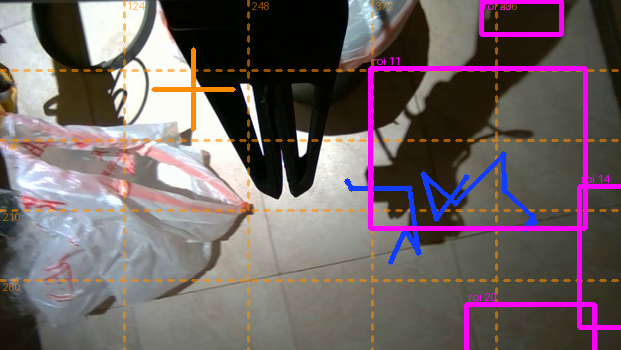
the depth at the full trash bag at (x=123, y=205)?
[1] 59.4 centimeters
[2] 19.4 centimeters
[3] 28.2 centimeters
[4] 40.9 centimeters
4
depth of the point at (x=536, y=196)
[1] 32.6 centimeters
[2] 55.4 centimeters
2
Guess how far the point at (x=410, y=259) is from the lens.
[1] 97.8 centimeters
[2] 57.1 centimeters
2
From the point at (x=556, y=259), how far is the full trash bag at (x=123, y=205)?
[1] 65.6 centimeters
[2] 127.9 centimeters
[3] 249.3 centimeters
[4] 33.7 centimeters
1
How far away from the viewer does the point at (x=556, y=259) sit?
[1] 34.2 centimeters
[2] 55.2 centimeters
2
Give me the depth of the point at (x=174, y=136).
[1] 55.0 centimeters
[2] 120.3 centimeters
1
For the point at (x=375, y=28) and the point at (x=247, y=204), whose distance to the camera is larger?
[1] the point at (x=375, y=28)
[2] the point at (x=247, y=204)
2
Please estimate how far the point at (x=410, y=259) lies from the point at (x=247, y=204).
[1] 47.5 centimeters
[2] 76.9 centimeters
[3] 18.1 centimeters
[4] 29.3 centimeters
4
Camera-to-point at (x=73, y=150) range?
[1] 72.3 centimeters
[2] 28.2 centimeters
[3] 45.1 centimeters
3
